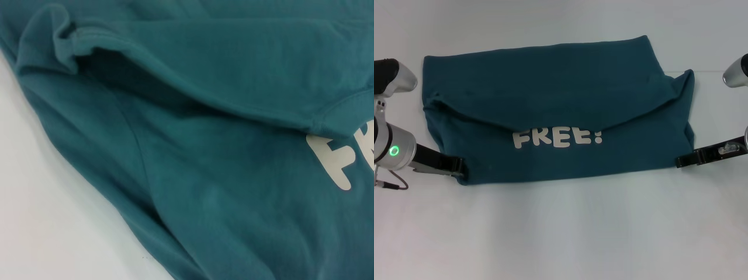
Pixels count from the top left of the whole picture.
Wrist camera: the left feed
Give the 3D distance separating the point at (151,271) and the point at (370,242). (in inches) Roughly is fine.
6
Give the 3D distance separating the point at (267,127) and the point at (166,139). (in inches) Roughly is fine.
3
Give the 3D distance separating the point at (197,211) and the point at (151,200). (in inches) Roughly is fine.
1
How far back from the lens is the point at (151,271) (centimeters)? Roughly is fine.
19
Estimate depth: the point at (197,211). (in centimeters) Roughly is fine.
19
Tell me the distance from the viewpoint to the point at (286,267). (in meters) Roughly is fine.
0.20
